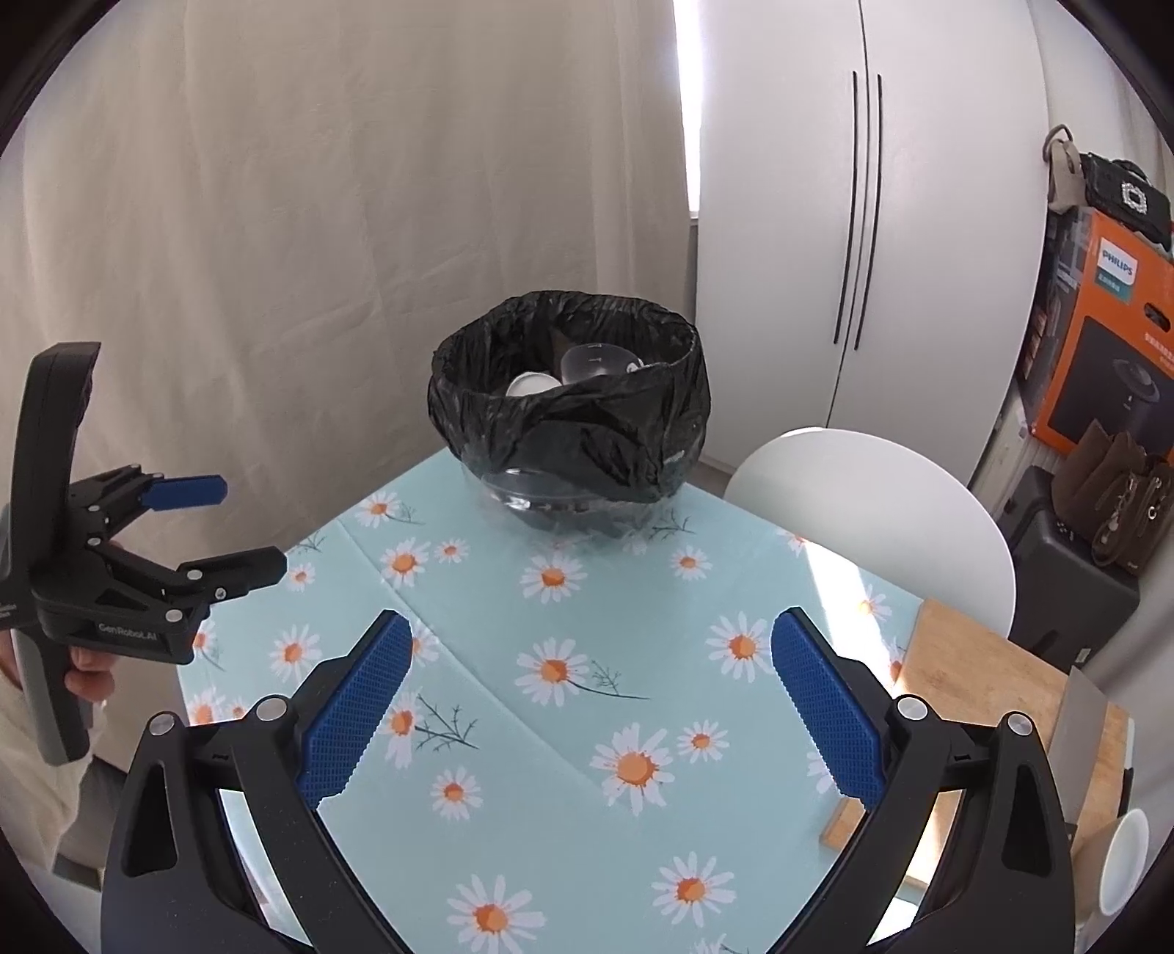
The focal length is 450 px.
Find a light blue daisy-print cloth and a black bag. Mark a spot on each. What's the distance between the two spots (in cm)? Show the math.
Light blue daisy-print cloth: pixel (593, 766), depth ≈ 28.0 cm
Black bag: pixel (625, 439), depth ≈ 31.3 cm
Offset across the image ≈ 23.5 cm
Depth offset = 31.3 − 28.0 = 3.3 cm
Distance = √(offset across the image² + depth offset²) = √(23.5² + 3.3²) = 23.7 cm
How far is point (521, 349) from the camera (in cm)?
49.3
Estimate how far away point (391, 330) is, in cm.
66.5
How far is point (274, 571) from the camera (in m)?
0.163
